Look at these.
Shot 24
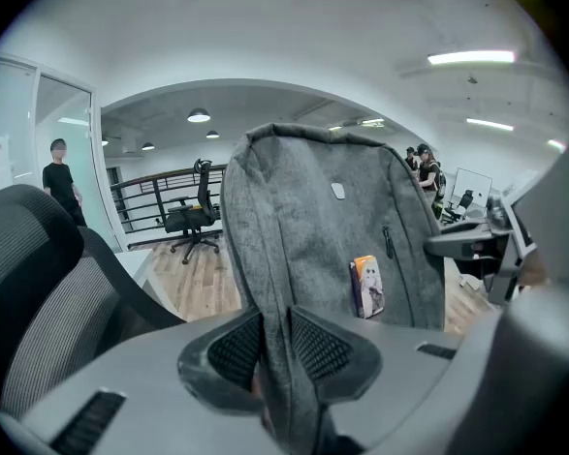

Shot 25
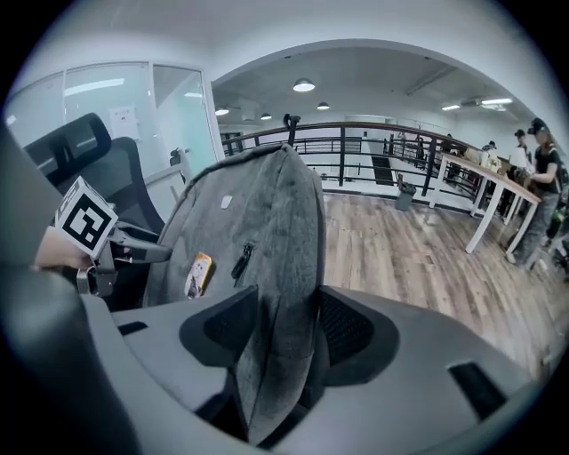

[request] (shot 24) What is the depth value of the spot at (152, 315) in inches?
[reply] Approx. 9.1 in
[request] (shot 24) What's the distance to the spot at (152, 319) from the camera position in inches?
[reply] Approx. 8.9 in
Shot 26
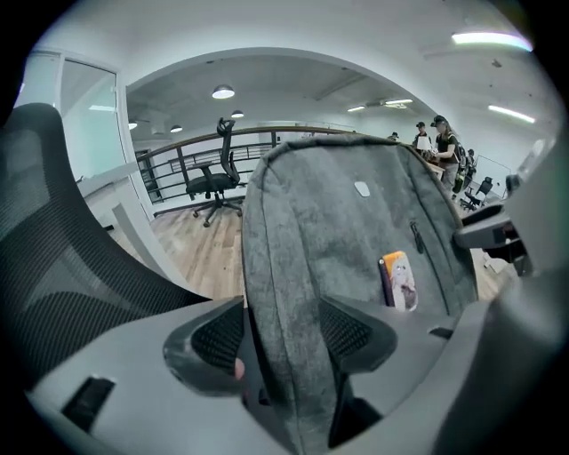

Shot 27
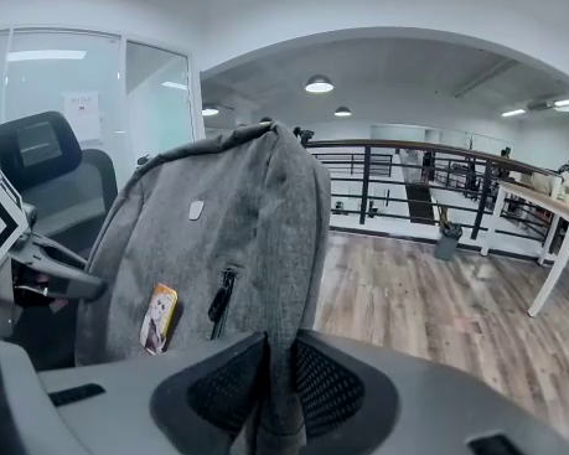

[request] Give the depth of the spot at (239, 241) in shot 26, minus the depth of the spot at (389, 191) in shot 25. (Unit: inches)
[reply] -21.4 in
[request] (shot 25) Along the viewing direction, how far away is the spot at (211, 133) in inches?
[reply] Approx. 76.3 in
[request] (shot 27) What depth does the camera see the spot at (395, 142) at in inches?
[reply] Approx. 65.9 in
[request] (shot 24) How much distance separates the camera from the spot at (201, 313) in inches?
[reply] Approx. 36.9 in
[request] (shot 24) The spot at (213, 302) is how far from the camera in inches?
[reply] Approx. 41.0 in
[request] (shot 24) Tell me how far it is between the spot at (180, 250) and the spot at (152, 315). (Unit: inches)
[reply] Approx. 70.9 in
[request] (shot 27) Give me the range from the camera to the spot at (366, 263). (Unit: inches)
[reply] Approx. 58.2 in
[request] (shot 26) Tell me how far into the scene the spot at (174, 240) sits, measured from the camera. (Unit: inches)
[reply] Approx. 47.5 in
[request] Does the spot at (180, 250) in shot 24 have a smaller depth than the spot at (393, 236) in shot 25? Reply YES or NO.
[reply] NO
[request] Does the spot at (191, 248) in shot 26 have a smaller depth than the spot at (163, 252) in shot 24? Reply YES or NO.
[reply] YES
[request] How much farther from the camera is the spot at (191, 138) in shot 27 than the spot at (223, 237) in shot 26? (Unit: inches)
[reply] 43.2 in
